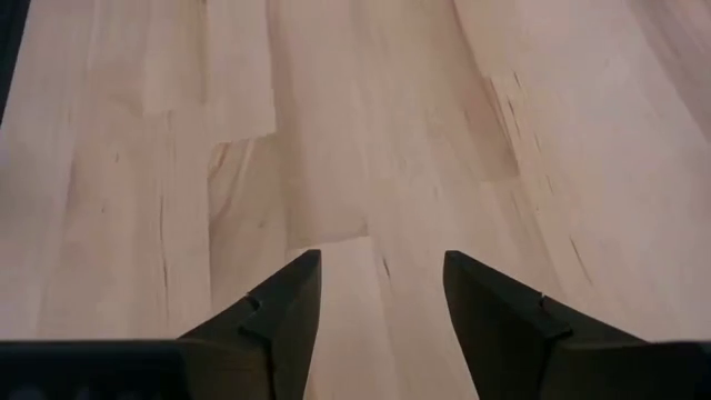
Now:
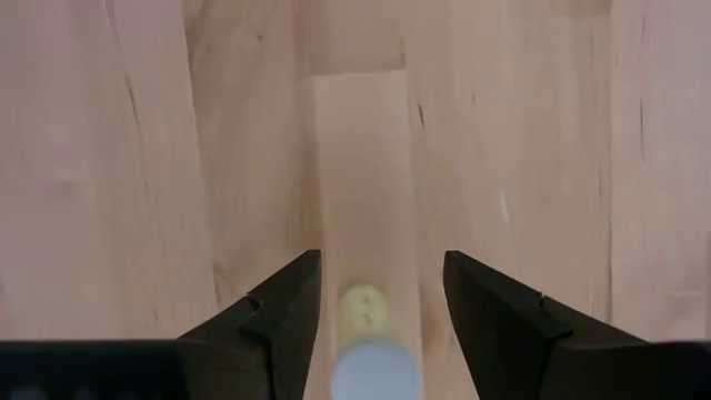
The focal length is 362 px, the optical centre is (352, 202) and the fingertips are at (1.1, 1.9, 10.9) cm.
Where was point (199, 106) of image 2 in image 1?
[214, 277]
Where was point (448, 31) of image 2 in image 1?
[398, 204]
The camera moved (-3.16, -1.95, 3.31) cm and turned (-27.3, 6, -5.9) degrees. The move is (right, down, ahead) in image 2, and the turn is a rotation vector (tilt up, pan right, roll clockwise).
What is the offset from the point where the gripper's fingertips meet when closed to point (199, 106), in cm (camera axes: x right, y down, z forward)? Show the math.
Match in image 1: (214, 277)
Lens distortion: small
Without the rotation = (214, 277) rotated by (27.3, -6, 5.9) degrees = (165, 82)
Parallax in x = 165 - 199 = -34 px
Pixels from centre = 165 - 352 = -187 px
Depth = (focal length * move right - pixels from centre * move ahead) / parallax = (362 * (-3.16) - (-187) * 3.31) / (-34) = (-1143.92 - (-618.97)) / (-34) = -524.95 / (-34) = 15.4 cm
Right of the camera = (x - centre x) * depth / focal length = (199 - 352) * 15.4 / 362 = -6.5 cm
Down from the camera = (y - centre y) * depth / focal length = (106 - 202) * 15.4 / 362 = -4.1 cm
Offset = (right, down, depth) - fingertips = (-6.5, -4.1, 15.4) - (1.1, 1.9, 10.9) = (-7.6, -6.0, 4.5) cm
Is that point where the fingertips would close? no
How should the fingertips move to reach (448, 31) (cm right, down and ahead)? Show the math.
Match in image 1: (398, 204)
Lens distortion: small
Without the rotation = (398, 204) rotated by (27.3, -6, 5.9) degrees = (372, 22)
Parallax in x = 372 - 448 = -76 px
Pixels from centre = 372 - 352 = 20 px
Depth = (focal length * move right - pixels from centre * move ahead) / parallax = (362 * (-3.16) - 20 * 3.31) / (-76) = (-1143.92 - 66.2) / (-76) = -1210.12 / (-76) = 15.9 cm
Right of the camera = (x - centre x) * depth / focal length = (448 - 352) * 15.9 / 362 = 4.2 cm
Down from the camera = (y - centre y) * depth / focal length = (31 - 202) * 15.9 / 362 = -7.5 cm
Offset = (right, down, depth) - fingertips = (4.2, -7.5, 15.9) - (1.1, 1.9, 10.9) = (3.1, -9.4, 5.0) cm
Is that point where the fingertips would close? no
